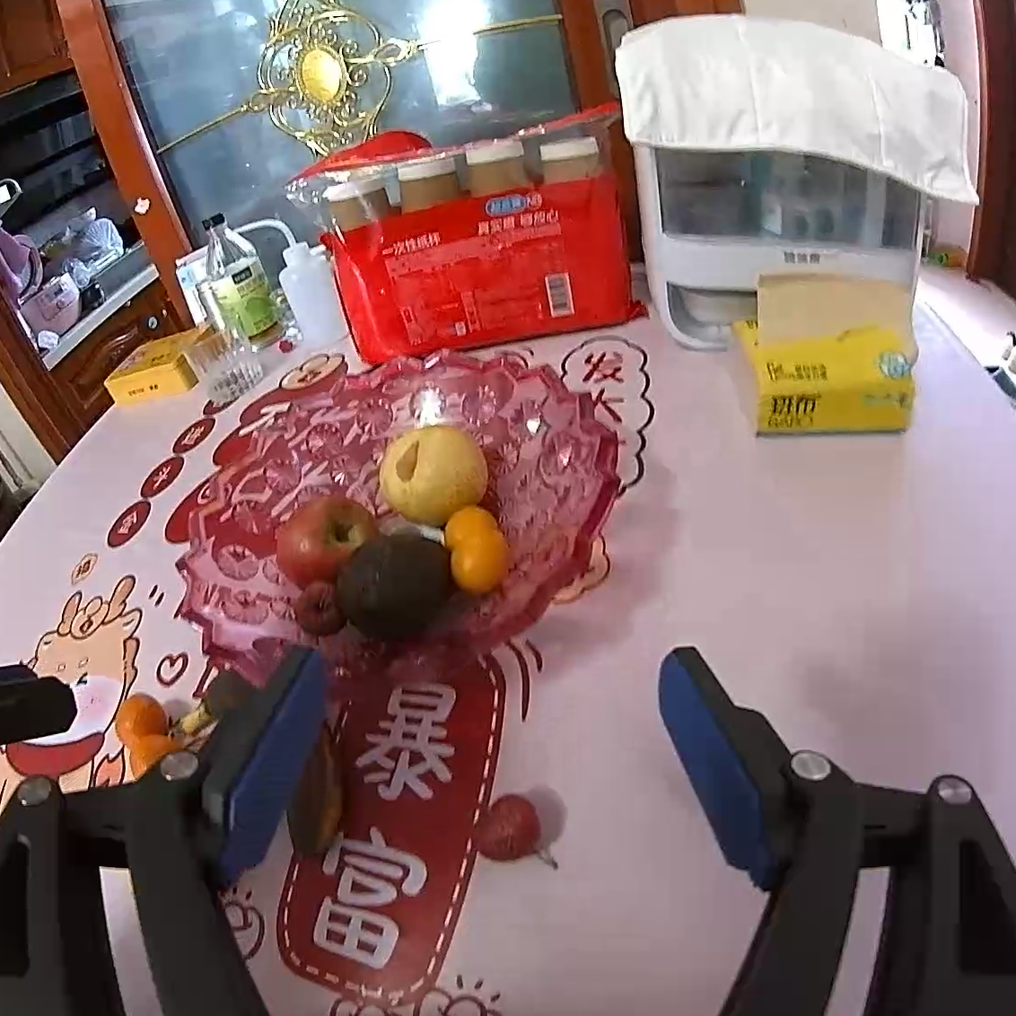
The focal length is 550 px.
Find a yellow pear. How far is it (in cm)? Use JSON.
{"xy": [433, 474], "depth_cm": 32.9}
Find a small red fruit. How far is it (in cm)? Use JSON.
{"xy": [510, 828], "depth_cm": 20.4}
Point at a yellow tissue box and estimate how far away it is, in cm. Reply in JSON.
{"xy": [833, 375], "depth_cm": 32.6}
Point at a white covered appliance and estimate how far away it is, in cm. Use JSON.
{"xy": [788, 187], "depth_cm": 33.3}
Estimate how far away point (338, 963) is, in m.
0.19
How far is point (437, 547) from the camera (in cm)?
30.2
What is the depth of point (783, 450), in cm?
35.8
